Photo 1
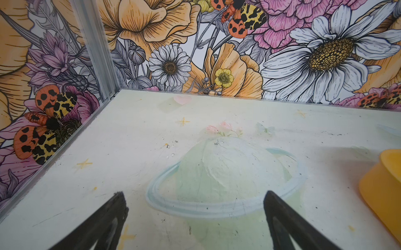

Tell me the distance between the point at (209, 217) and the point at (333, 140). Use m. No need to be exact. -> Approx. 0.33 metres.
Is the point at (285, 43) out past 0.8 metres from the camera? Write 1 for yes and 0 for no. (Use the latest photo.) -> 0
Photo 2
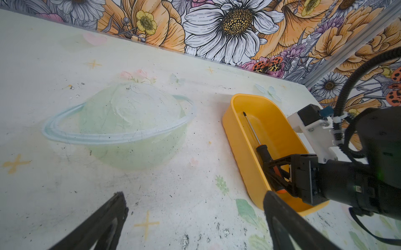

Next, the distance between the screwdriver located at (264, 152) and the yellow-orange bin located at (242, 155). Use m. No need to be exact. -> Approx. 0.08 metres.
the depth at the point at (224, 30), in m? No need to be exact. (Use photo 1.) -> Approx. 0.36 metres.
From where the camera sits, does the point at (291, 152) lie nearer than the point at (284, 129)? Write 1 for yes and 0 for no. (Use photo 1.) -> 1
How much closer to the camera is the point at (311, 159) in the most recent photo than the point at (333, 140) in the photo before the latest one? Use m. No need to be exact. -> 0.09 metres.
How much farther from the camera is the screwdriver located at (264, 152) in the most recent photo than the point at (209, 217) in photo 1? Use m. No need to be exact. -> 0.14 metres.
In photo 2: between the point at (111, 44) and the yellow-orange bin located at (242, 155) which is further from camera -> The point at (111, 44).
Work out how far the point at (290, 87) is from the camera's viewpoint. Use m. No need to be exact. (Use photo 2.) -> Approx. 0.66 metres.
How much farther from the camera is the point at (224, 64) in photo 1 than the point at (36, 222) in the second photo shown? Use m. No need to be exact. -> 0.25 metres.
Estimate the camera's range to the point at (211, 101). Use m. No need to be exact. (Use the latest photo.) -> Approx. 0.39 metres.
